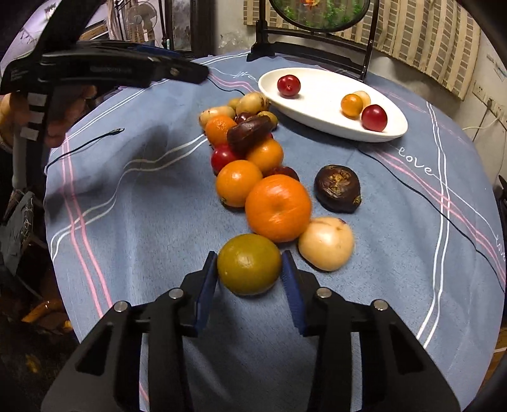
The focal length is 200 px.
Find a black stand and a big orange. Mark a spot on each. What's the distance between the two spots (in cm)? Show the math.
Black stand: pixel (261, 49), depth ≈ 48.1 cm
Big orange: pixel (279, 203), depth ≈ 11.5 cm
Offset across the image ≈ 51.2 cm
Depth offset = 48.1 - 11.5 = 36.6 cm
Distance = √(offset across the image² + depth offset²) = √(51.2² + 36.6²) = 62.9 cm
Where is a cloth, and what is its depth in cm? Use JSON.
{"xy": [141, 186], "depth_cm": 17.0}
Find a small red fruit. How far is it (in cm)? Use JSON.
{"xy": [289, 85], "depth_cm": 25.8}
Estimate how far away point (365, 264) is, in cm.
12.9
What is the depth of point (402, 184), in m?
0.176
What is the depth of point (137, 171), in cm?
16.9
